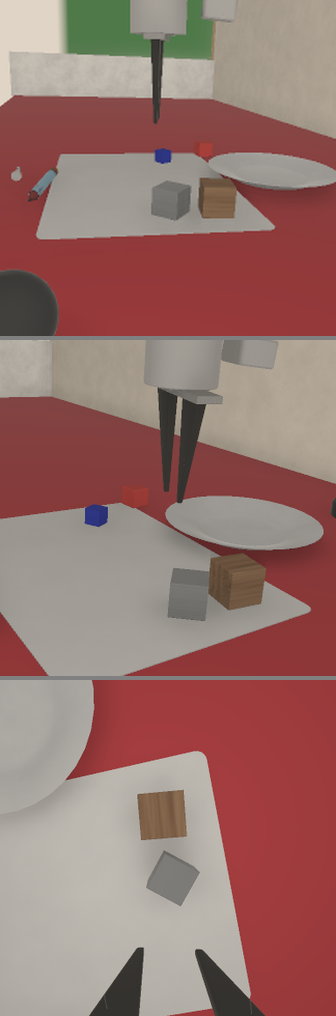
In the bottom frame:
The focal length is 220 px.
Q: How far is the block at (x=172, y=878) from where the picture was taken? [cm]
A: about 19 centimeters
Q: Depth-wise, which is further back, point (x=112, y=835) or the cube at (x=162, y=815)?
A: point (x=112, y=835)
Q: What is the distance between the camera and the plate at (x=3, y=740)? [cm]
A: about 20 centimeters
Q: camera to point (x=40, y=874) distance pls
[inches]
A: about 8 inches
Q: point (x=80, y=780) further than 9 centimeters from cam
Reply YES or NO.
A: YES
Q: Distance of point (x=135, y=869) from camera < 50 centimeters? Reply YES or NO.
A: YES
